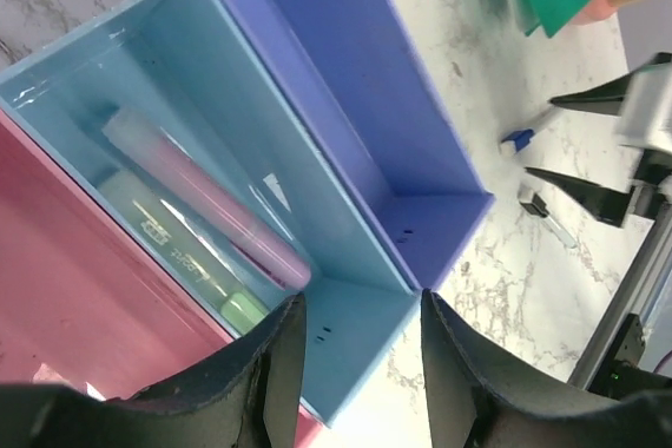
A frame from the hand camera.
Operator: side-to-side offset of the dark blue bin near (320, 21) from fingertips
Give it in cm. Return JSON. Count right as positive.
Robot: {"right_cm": -2}
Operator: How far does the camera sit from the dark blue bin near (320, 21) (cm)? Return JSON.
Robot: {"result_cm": 23}
